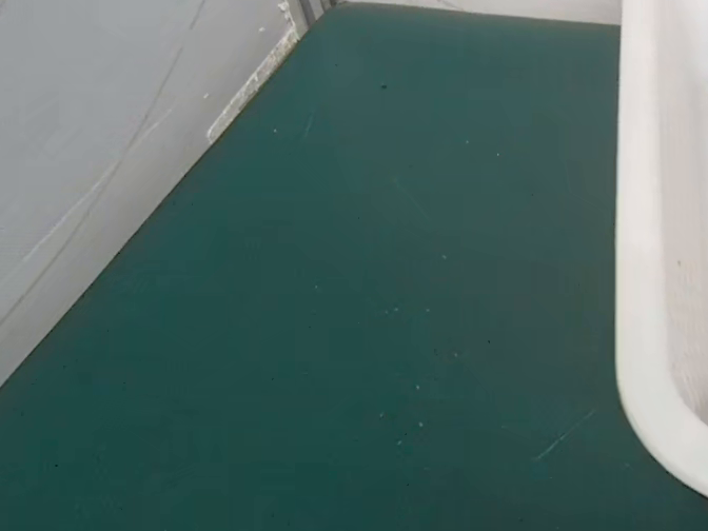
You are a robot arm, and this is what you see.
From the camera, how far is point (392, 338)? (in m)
0.332 m
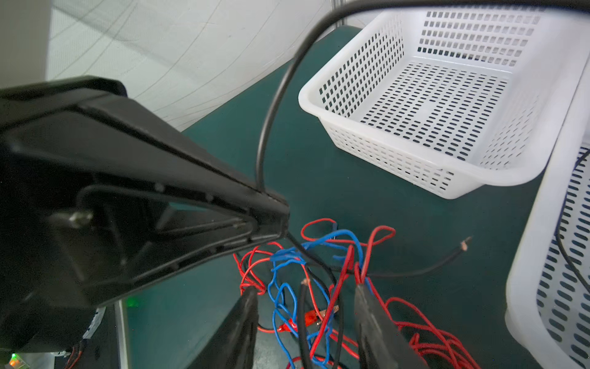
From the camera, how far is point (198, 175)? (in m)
0.072 m
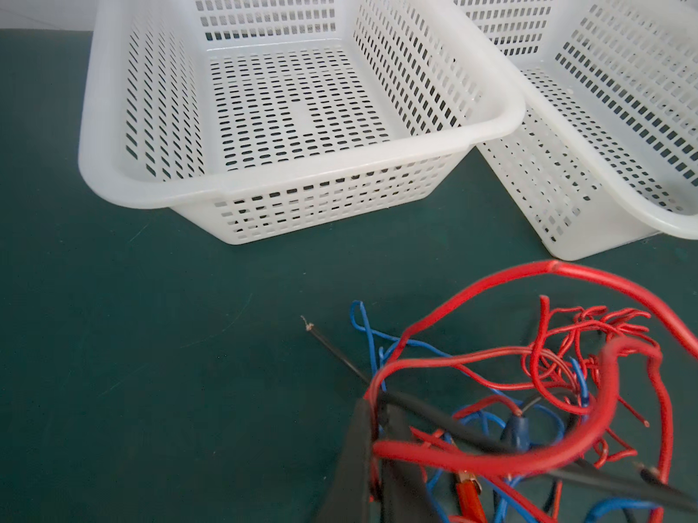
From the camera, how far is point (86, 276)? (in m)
0.239 m
